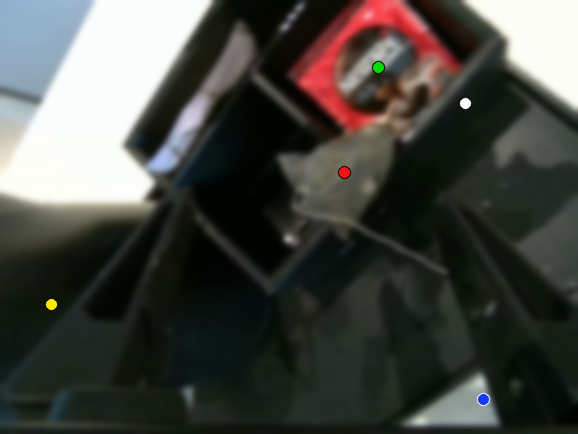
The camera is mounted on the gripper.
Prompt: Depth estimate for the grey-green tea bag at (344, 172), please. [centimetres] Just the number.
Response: 16.3

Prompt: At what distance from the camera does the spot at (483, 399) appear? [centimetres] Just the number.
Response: 22.9

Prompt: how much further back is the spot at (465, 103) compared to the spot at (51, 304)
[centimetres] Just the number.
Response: 4.8

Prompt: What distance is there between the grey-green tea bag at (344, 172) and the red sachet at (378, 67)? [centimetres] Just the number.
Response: 8.4

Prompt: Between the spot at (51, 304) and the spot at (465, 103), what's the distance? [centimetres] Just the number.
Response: 20.5

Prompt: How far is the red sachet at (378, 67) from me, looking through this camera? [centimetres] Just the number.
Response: 21.4

